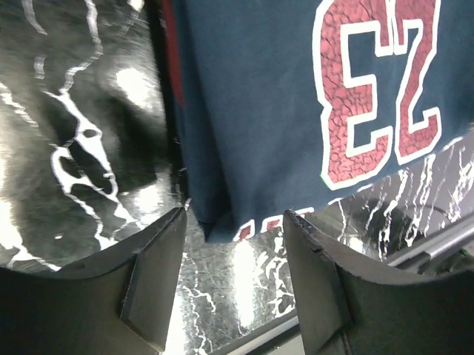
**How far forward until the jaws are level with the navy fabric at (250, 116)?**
Approx. 1.1 in.

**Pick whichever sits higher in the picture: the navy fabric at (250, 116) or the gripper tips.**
The navy fabric at (250, 116).

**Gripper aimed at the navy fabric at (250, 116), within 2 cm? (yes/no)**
No

